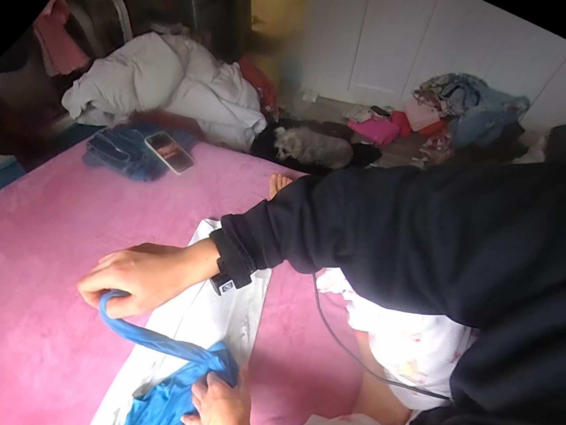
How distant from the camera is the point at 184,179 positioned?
2.871 feet

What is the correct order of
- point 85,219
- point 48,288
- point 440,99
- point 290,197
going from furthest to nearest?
point 440,99 > point 85,219 > point 48,288 > point 290,197

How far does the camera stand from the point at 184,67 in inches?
52.10

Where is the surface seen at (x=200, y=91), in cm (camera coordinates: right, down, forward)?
(-39.8, -58.1, 134.1)

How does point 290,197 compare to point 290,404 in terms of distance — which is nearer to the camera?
point 290,197

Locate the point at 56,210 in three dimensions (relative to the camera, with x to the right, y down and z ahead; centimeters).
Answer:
(-60.8, -0.6, 75.1)

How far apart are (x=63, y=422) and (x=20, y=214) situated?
1.740 ft

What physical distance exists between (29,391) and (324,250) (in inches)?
23.00

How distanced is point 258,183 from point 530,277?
722 mm

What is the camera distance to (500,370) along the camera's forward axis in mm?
217

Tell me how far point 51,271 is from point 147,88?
90.6cm

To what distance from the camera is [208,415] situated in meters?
0.43

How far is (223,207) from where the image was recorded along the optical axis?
797 millimetres

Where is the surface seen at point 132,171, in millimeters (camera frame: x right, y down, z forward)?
(-449, -122, 834)

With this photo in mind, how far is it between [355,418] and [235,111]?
130.5 centimetres

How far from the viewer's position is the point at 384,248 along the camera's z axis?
295 millimetres

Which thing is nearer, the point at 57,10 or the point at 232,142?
the point at 57,10

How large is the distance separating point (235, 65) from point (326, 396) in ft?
5.28

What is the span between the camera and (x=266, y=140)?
1.45 metres

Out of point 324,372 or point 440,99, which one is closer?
point 324,372

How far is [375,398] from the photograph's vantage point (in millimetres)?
517

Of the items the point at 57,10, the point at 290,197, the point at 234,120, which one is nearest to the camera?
the point at 290,197

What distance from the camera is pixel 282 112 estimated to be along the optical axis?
2.02 m
